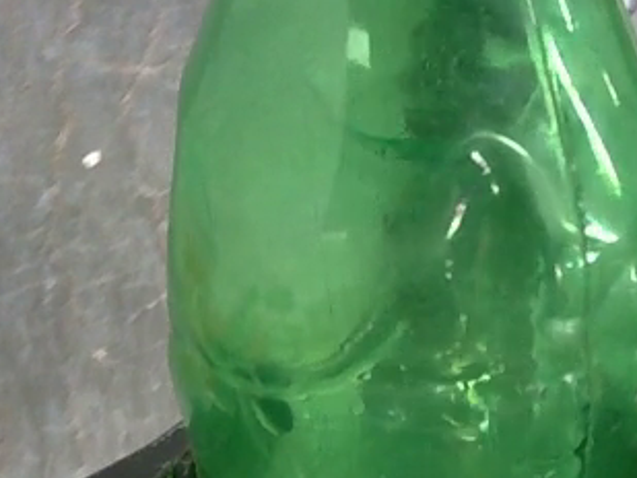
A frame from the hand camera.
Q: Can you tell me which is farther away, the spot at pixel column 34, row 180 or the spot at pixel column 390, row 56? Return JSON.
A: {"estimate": "spot at pixel column 34, row 180"}
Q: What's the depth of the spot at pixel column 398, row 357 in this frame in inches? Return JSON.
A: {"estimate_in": 2.7}
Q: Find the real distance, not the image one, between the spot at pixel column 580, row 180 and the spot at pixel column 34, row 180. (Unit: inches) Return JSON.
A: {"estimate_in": 15.0}
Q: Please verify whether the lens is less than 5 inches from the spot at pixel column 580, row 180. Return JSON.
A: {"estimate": true}
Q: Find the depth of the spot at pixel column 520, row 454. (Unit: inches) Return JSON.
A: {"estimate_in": 2.8}
